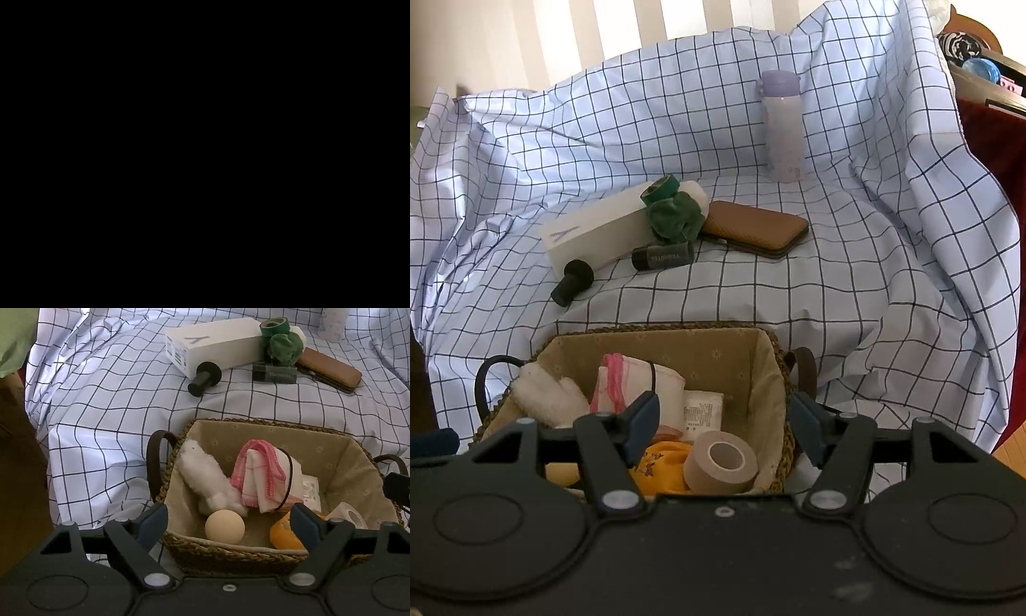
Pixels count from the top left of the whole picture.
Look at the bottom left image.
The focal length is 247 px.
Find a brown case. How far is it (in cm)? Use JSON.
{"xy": [330, 371], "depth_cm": 36.9}
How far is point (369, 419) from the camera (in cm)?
32.3
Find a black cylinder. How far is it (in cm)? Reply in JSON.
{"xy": [204, 378], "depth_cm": 32.1}
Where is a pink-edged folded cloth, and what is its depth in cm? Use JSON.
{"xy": [261, 472], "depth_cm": 25.7}
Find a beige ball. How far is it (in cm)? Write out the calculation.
Pixel: (224, 527)
Opposite edges: (205, 523), (245, 529)
Apparent size = √((245 - 205)² + (529 - 523)²) = 40 px
Actual size ≈ 3.8 cm
Depth = focal length · actual size / apparent size = 247 · 3.8 / 40 = 23.5 cm
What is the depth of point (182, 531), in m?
0.204
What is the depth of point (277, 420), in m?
0.313
